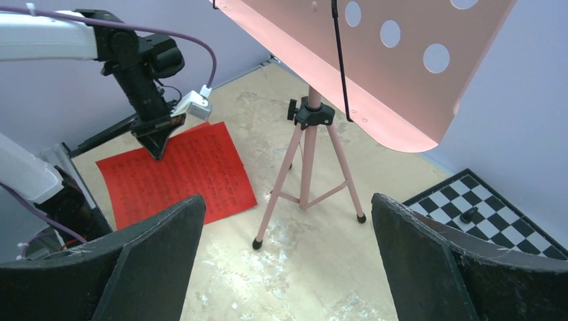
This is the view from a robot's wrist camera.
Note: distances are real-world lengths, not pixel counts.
distance from point (x=120, y=144) to point (x=268, y=247) is roughly 52cm
Point (x=115, y=108) sits 83cm from the camera.
As far as I can tell, point (x=120, y=144) is 80cm from the camera.
The direct distance between point (x=115, y=108) and point (x=425, y=144) works out to 87cm.
